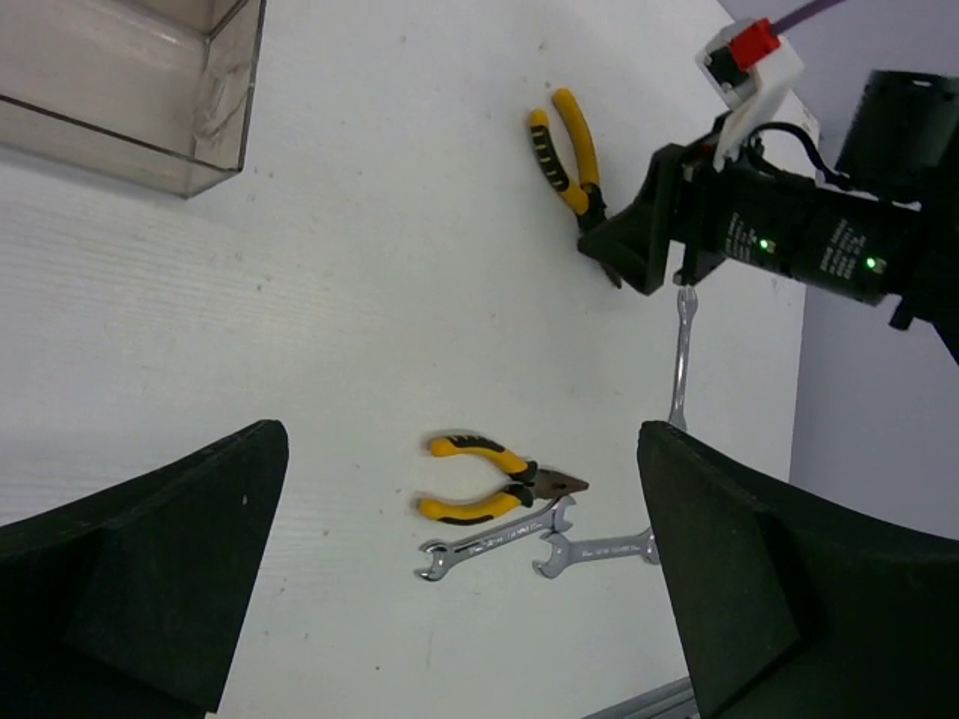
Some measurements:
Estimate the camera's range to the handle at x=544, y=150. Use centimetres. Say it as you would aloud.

forty-two centimetres

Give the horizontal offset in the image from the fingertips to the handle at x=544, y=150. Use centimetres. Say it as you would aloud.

five centimetres to the right

